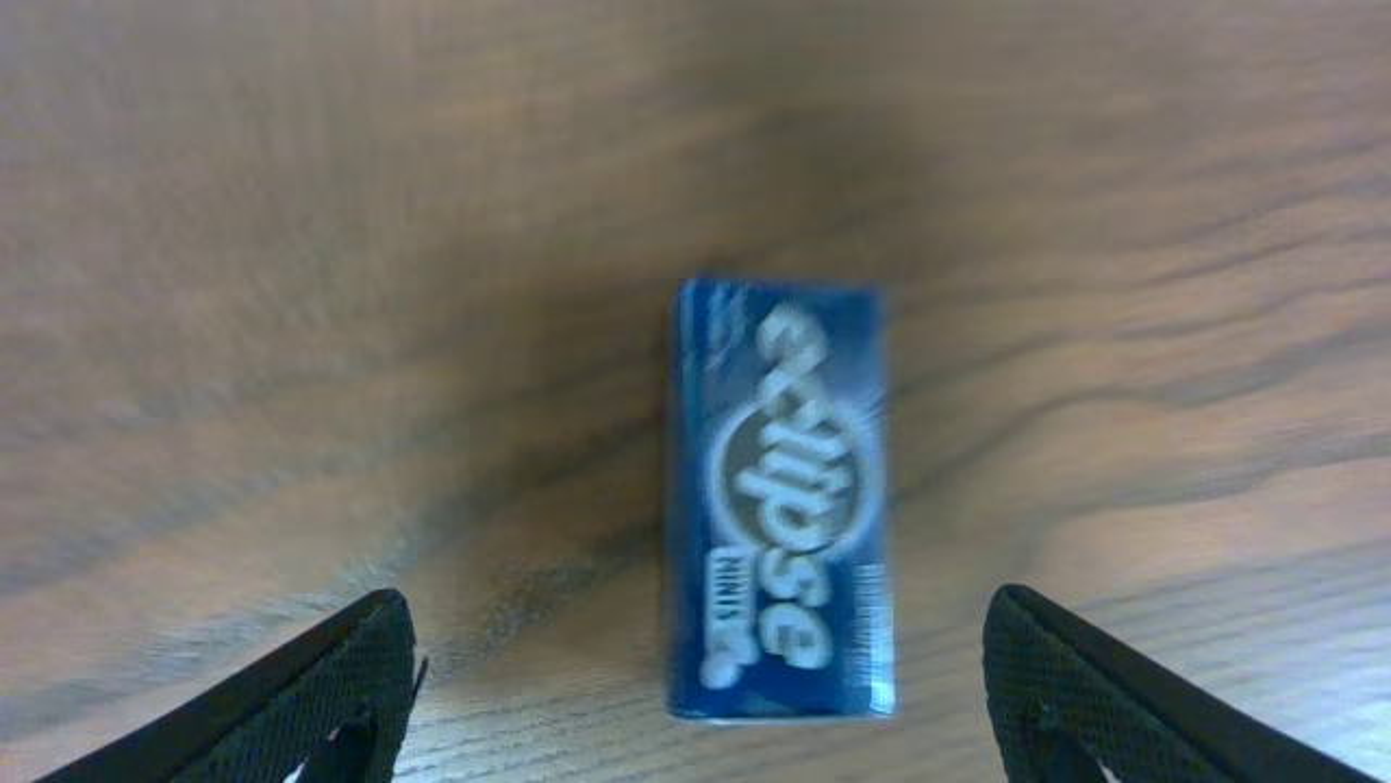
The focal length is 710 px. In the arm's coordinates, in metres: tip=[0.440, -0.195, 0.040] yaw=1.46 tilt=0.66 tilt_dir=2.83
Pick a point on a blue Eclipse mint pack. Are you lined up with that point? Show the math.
Blue Eclipse mint pack: at (779, 588)
Going straight down, the gripper lands at: (661, 622)
Gap right in the picture: about 0.019 m
Gap up in the picture: about 0.006 m
Picture right, in the arm's axes = (cos(yaw), sin(yaw)) = (cos(1.46), sin(1.46)) = (0.111, 0.994)
Picture up, in the arm's axes = (-sin(yaw), cos(yaw)) = (-0.994, 0.111)
Move = gap right * picture right + gap up * picture up = 0.019 * (0.111, 0.994) + 0.006 * (-0.994, 0.111) = (-0.004, 0.020) m
Target = tip + move = (0.440, -0.195) + (-0.004, 0.020) = (0.436, -0.175) m
Distance to move = sqrt((-0.004)^2 + 0.020^2) = 0.02040 m
Lined up (within 0.02 m)? 0.02040 >= 0.02, so no
